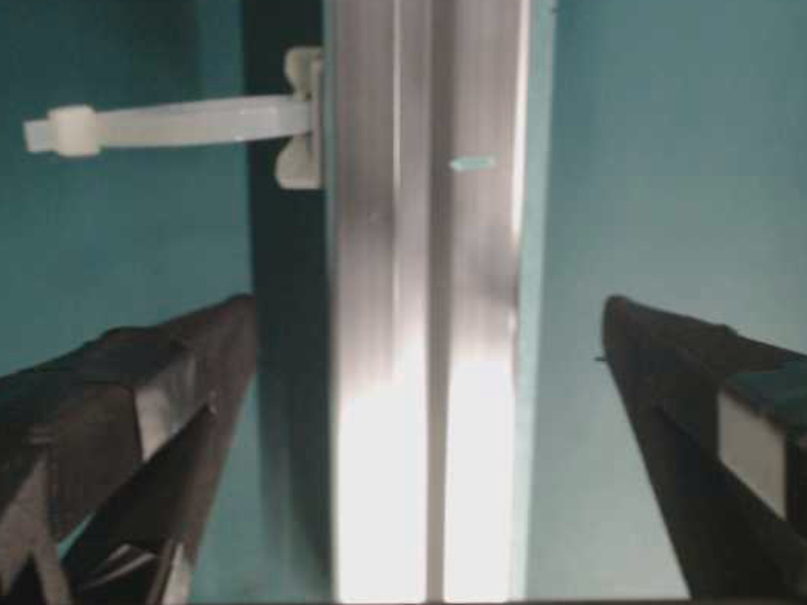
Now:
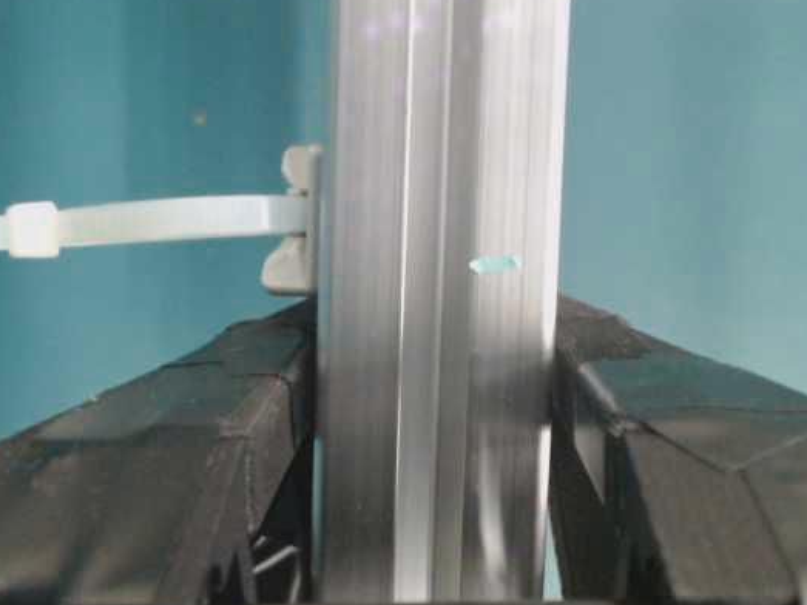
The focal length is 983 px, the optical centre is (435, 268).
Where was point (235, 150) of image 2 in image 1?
[84, 93]
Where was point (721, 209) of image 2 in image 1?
out of view
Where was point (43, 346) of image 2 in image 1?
out of view
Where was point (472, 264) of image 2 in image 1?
moved
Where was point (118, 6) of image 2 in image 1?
out of view
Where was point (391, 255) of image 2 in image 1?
moved
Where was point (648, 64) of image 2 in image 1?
out of view
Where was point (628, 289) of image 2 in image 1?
[679, 295]
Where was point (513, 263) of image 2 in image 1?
moved
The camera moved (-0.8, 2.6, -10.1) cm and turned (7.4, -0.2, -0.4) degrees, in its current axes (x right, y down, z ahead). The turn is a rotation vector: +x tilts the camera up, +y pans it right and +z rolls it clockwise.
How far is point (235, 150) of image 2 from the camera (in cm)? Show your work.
Match in image 1: (84, 93)
Lens distortion: small
Corrected for the turn = (84, 93) rotated by (-7.4, 0.2, 0.4) degrees = (94, 219)
Shift in x = 94 - 235 = -141 px
Pixels from centre = 94 - 435 = -341 px
Depth = (focal length * move right - pixels from centre * move ahead) / shift = (983 * (-0.8) - (-341) * (-10.1)) / (-141) = (-786.4 - 3444.1) / (-141) = -4230.5 / (-141) = 30.0 cm
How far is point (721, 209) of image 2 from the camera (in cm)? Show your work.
Match in image 1: out of view, so can't triangulate
Depth by eye ≈ 30.1 cm
